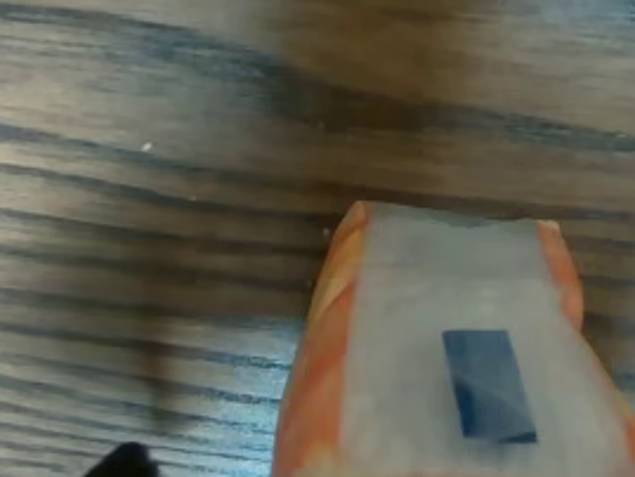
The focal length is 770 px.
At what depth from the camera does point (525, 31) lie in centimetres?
8.2

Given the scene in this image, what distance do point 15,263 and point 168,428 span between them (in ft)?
0.099

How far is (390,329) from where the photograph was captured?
7.1 cm

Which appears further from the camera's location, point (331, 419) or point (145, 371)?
point (145, 371)

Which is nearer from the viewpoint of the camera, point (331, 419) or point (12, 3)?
point (331, 419)

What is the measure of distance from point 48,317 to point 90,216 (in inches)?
0.64

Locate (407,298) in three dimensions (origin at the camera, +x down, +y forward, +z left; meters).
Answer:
(0.006, 0.076, -0.009)

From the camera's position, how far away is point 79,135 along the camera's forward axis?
0.304 feet

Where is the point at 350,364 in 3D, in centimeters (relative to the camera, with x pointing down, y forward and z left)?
(1.1, 6.7, -0.3)

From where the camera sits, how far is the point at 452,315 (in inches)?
2.90

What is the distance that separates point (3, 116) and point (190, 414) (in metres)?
0.045

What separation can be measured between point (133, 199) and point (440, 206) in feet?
0.122

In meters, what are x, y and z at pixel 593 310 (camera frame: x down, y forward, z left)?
(0.009, 0.094, -0.034)

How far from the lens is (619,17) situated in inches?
3.16

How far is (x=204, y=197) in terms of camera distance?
0.307 feet

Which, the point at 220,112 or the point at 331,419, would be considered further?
the point at 220,112

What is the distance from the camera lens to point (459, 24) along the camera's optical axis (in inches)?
3.26

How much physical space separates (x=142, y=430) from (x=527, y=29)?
73mm

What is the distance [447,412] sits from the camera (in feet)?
0.205

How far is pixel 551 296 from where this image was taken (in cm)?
7.8

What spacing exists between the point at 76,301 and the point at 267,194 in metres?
0.030
